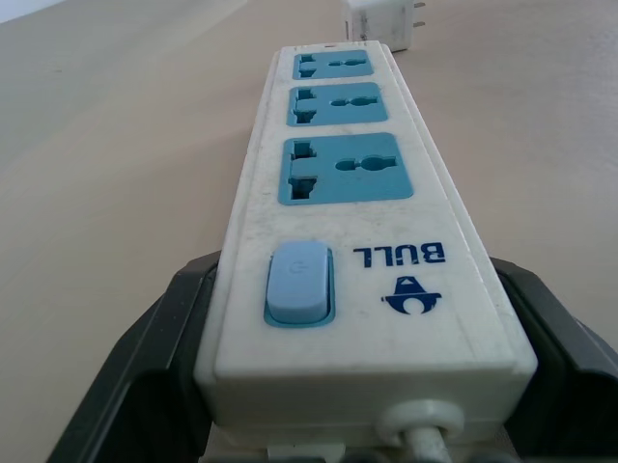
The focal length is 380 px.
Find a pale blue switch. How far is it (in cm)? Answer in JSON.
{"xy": [296, 291], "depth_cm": 6.4}
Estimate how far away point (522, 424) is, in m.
0.065
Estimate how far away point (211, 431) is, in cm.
7.4
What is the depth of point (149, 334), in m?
0.063
